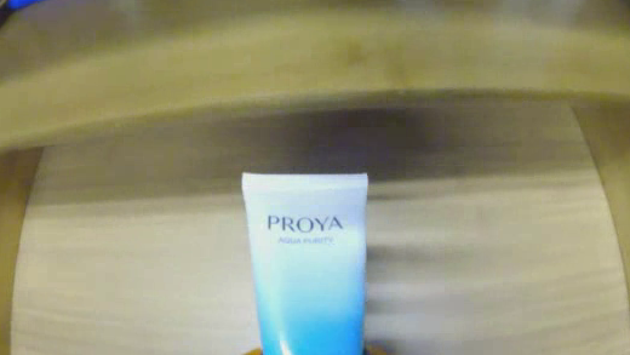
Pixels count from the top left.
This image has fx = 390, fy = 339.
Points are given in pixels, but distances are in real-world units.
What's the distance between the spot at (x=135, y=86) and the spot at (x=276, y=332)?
146 mm
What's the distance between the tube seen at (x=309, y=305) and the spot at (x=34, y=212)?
284 mm
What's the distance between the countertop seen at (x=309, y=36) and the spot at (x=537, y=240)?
200 mm
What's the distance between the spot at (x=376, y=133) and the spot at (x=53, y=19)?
278 mm
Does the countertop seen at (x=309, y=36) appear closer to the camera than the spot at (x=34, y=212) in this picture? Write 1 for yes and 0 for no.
1
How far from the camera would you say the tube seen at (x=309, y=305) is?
105 mm
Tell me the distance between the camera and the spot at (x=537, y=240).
224 mm
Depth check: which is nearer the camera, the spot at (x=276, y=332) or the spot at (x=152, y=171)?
The spot at (x=276, y=332)
